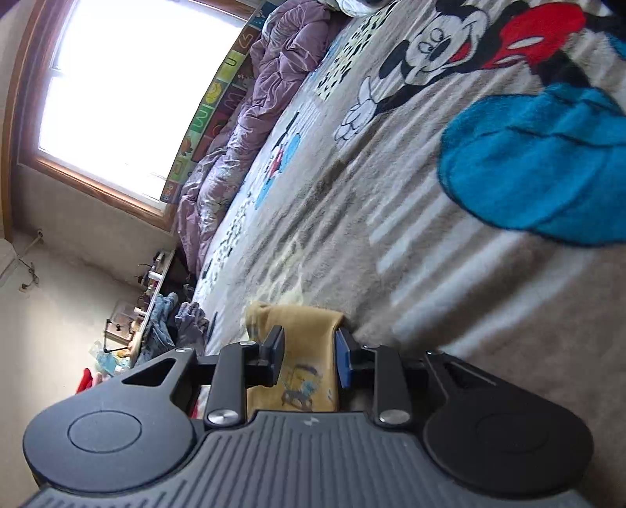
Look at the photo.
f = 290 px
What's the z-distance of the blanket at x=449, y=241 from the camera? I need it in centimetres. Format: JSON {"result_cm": 11.5}
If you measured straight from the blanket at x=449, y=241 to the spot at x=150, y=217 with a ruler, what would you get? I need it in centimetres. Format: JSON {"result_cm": 209.8}
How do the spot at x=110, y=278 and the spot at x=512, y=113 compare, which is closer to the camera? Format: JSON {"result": "spot at x=512, y=113"}
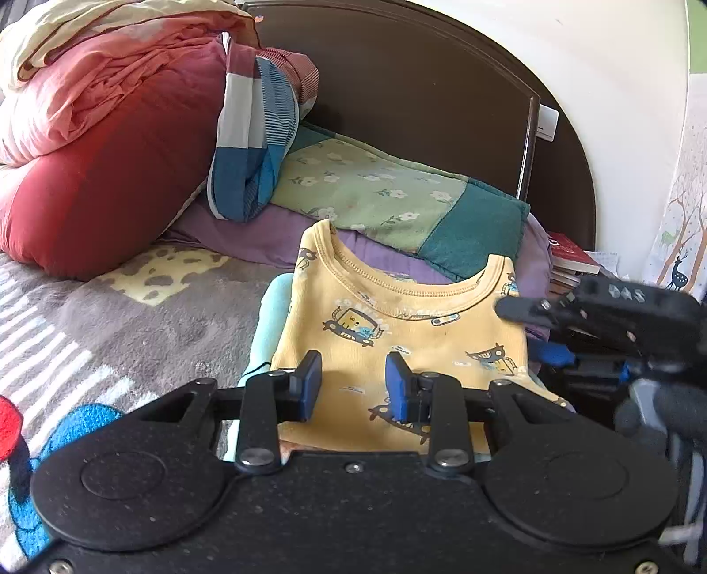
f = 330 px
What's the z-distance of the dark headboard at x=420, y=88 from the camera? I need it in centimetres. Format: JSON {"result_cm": 60.1}
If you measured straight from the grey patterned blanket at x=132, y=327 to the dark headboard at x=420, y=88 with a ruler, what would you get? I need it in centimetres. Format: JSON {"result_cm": 66.8}
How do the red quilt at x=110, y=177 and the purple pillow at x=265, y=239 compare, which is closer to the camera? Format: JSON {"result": "red quilt"}
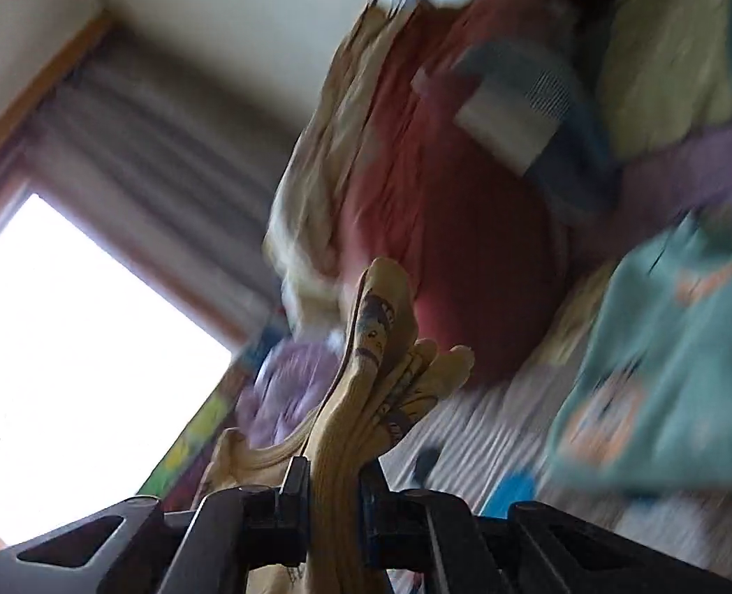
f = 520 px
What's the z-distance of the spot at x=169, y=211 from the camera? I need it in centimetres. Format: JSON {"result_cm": 191.8}
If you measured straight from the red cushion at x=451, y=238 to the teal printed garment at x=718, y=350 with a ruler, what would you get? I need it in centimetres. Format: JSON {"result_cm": 39.3}
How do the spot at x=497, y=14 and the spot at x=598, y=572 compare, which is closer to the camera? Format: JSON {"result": "spot at x=598, y=572"}
